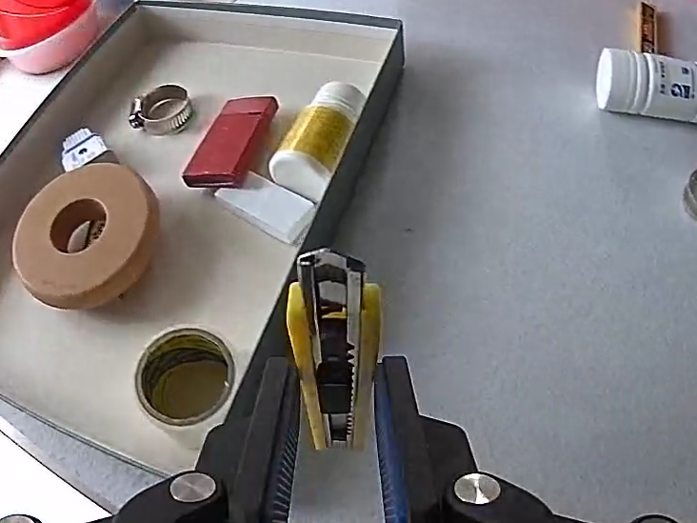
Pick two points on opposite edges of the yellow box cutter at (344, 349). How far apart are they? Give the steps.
Physical size ≈ 1.7 cm
Endpoints: (292, 349), (378, 349)
Size in pixels = 378 − 292 = 86 px
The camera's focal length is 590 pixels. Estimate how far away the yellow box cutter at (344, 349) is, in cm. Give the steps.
Depth = focal length × physical size ÷ size in pixels = 590 × 1.7 ÷ 86 = 11.7 cm
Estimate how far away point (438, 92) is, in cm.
35.5
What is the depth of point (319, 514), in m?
0.219
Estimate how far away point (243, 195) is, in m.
0.300
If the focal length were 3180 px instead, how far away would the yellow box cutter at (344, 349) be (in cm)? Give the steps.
Depth = focal length × physical size ÷ size in pixels = 3180 × 1.7 ÷ 86 = 62.9 cm
